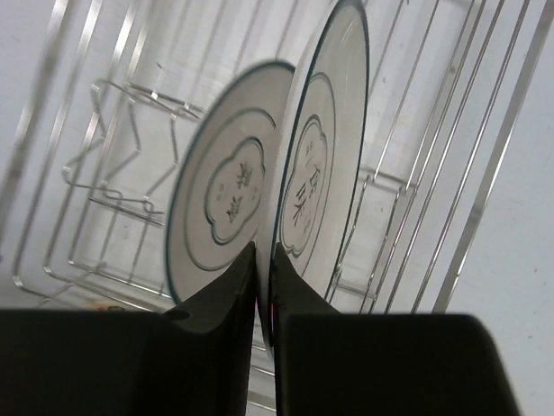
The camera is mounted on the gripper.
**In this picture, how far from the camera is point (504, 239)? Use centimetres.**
About 35.1 cm.

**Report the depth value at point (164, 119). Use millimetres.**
About 342 mm.

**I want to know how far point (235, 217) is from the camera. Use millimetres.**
About 202 mm.

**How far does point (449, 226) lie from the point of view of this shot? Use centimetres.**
About 35.0 cm.

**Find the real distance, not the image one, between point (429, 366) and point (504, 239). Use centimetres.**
About 38.7 cm.

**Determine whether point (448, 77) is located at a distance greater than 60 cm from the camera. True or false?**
False.

